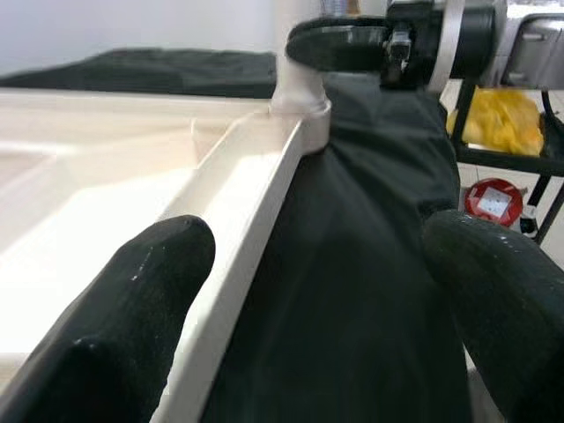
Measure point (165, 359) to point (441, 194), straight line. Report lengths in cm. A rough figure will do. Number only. 27
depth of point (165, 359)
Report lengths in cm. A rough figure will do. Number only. 7
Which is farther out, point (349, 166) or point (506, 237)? point (349, 166)
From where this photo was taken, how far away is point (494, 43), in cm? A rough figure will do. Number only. 23
